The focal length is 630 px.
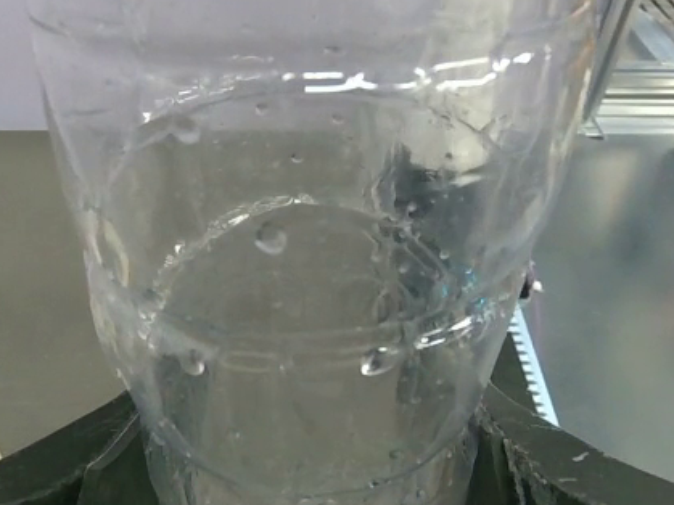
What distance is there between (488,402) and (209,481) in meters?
0.050

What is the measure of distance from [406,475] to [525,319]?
1.719 feet

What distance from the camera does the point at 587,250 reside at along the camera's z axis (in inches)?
26.55

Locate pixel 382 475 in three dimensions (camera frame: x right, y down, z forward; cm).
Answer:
(0.7, 3.7, 10.3)

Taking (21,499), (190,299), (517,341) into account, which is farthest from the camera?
(517,341)

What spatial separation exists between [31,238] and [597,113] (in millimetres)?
726

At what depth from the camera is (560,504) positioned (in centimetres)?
7.2

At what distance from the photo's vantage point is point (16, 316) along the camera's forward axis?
56.5 cm

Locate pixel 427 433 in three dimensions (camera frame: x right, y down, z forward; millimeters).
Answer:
(15, 30, 103)

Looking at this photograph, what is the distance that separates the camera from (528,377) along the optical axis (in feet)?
1.792

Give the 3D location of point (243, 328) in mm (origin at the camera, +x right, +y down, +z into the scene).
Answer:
(-14, 11, 91)

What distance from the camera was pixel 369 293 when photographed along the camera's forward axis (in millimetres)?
92

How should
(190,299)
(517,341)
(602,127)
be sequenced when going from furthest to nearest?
(602,127)
(517,341)
(190,299)

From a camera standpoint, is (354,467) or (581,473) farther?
(354,467)

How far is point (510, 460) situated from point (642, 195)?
0.746 m

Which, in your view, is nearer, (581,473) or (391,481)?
(581,473)

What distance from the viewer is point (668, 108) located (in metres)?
0.885

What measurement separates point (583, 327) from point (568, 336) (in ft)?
0.068

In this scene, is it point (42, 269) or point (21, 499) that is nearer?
point (21, 499)

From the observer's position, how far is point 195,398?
96 millimetres

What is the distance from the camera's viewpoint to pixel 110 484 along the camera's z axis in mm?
86

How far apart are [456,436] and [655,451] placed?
48.0 centimetres

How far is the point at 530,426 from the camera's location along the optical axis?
0.099 meters
